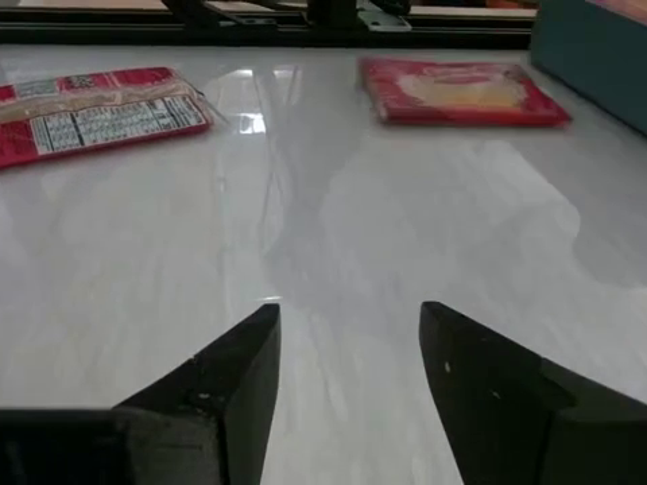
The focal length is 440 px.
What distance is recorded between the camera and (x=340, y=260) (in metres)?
0.22

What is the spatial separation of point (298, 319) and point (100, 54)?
0.35m

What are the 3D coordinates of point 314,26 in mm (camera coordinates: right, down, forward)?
(-10, -228, 460)

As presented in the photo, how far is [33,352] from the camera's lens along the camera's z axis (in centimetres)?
16.7

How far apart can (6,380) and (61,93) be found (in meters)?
0.22

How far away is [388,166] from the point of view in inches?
11.66

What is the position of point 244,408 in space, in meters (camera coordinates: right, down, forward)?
(-0.013, 0.027, 0.070)

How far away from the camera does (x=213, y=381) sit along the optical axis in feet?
0.21

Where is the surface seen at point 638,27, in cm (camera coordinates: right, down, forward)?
(24.0, -16.4, 34.1)

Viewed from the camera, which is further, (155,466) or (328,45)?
(328,45)

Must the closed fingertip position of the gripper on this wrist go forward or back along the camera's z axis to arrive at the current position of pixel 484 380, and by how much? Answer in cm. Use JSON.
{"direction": "back", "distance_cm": 3.4}

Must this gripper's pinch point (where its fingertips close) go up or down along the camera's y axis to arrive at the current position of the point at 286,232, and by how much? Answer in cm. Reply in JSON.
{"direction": "up", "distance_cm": 2.4}

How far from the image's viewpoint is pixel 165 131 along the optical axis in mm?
288

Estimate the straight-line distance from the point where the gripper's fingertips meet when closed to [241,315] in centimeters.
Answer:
9.4

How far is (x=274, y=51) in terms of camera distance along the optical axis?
440mm

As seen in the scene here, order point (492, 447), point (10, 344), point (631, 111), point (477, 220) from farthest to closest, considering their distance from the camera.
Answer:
point (631, 111) > point (477, 220) > point (10, 344) > point (492, 447)

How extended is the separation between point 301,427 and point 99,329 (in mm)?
94

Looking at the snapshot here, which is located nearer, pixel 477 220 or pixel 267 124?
pixel 477 220

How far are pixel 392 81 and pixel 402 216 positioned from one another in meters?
0.17

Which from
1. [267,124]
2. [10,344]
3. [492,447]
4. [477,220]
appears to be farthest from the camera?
[267,124]

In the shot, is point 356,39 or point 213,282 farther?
point 356,39

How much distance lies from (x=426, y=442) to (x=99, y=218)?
0.632ft

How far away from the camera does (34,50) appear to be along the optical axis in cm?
39.3

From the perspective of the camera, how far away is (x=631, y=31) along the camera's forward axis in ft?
1.14

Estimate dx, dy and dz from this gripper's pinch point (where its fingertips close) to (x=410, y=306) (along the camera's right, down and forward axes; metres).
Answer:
(0.034, 0.011, 0.097)

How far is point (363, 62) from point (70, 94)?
250 millimetres

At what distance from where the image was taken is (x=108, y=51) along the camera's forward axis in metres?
0.40
